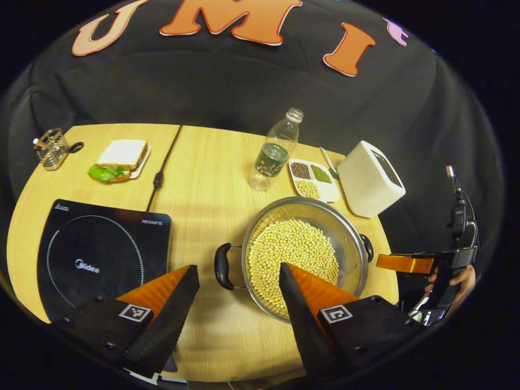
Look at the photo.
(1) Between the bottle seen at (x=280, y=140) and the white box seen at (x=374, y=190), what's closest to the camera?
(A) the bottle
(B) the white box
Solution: A
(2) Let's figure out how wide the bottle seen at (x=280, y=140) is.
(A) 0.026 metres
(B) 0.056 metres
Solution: B
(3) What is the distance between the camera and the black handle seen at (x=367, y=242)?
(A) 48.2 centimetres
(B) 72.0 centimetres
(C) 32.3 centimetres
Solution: C
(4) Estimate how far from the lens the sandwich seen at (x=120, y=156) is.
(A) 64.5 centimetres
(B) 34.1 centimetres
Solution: B
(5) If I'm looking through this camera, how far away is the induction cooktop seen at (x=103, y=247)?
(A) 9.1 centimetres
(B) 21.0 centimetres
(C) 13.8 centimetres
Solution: B
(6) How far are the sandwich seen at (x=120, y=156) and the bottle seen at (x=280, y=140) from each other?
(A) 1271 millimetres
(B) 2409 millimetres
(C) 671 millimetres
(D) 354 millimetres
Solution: D
